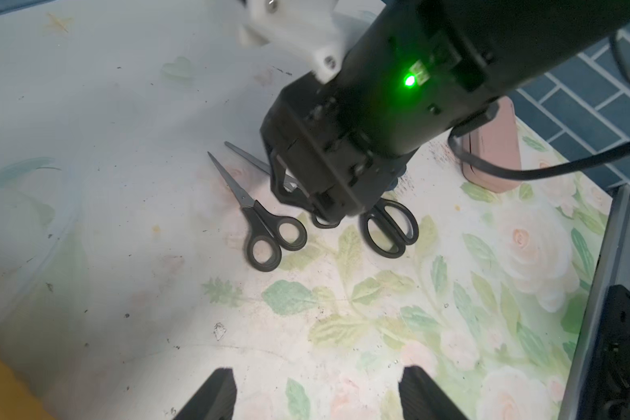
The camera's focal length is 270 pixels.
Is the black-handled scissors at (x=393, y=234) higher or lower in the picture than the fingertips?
The black-handled scissors at (x=393, y=234) is higher in the picture.
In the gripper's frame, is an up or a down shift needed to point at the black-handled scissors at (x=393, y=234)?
It's down in the gripper's frame.
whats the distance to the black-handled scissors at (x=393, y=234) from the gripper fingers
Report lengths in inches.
About 8.5 in from the black-handled scissors at (x=393, y=234).
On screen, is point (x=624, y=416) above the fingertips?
No.
